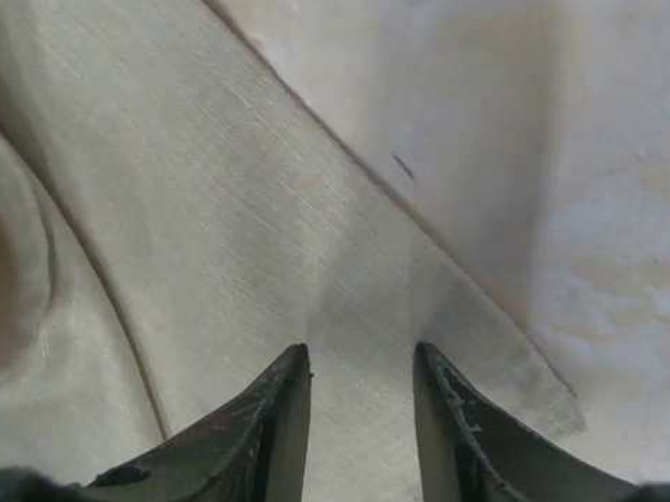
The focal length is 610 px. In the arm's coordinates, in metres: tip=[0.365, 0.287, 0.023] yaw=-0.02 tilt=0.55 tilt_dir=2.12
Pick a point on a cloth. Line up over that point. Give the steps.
Cloth: pixel (82, 220)
Spot straight below the gripper: (368, 346)
Offset right in the picture ~ -0.080 m
Offset up in the picture ~ 0.025 m
Picture right, in the arm's axes = (cos(yaw), sin(yaw)) = (cos(-0.02), sin(-0.02)) = (1.000, -0.020)
Picture up, in the arm's axes = (-sin(yaw), cos(yaw)) = (0.020, 1.000)
Move = offset right * picture right + offset up * picture up = -0.080 * (1.000, -0.020) + 0.025 * (0.020, 1.000) = (-0.080, 0.027) m
Goal = tip + move = (0.365, 0.287) + (-0.080, 0.027) = (0.285, 0.314) m
Length of the move = sqrt((-0.080)**2 + 0.027**2) = 0.084 m
Lined up before moving (within 0.02 m)? 0.084 >= 0.02, so no
